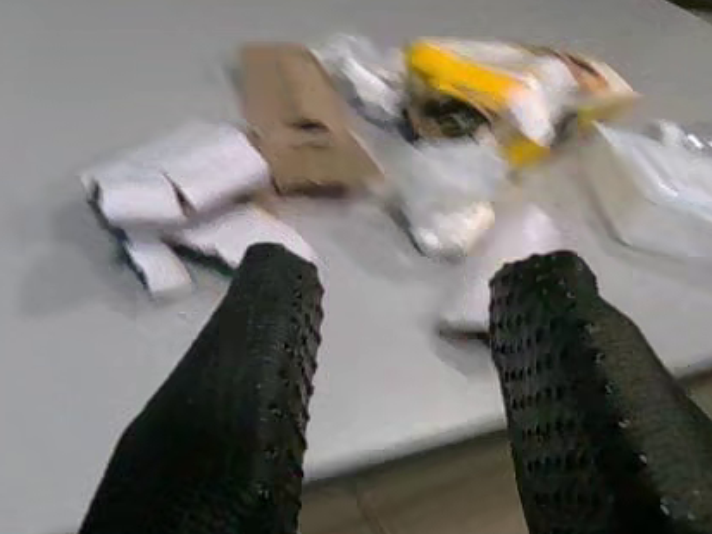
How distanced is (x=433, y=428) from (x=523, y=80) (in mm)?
243

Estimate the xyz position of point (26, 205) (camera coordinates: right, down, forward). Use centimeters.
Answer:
(-13.7, -2.6, 29.0)

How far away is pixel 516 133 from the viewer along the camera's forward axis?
41.1 cm

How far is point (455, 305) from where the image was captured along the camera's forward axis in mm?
305

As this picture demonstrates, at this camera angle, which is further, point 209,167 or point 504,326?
point 209,167

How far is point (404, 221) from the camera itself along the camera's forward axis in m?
0.355

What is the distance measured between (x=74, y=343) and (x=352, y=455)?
0.331 ft

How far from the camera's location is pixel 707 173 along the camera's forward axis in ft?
1.507

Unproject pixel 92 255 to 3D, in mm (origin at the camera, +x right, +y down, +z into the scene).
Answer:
(-104, -5, 278)

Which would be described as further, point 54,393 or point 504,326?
point 54,393

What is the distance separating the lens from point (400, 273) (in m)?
0.323

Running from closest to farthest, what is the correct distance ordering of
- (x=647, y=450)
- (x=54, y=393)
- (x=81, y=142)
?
(x=647, y=450)
(x=54, y=393)
(x=81, y=142)

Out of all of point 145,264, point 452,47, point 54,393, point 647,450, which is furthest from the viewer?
point 452,47

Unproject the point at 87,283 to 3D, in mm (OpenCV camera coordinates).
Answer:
(-101, 6, 265)

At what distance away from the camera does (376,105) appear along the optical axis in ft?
1.435

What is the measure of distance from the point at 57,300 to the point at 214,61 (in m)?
0.250

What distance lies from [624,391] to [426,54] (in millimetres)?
393

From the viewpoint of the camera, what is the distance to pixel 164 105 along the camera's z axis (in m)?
0.386

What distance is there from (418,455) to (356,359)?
0.146 ft

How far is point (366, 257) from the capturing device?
1.069 ft

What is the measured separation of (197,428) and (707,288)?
0.396m

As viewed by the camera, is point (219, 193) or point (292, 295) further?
point (219, 193)

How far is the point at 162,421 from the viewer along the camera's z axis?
67 mm
